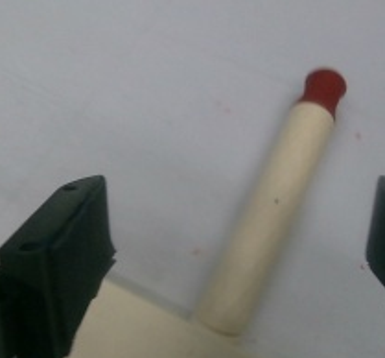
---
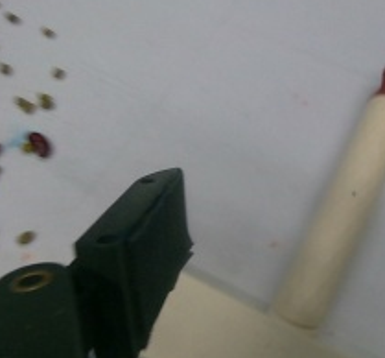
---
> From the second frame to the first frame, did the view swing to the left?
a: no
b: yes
a
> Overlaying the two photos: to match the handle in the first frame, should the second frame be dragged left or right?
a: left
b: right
a
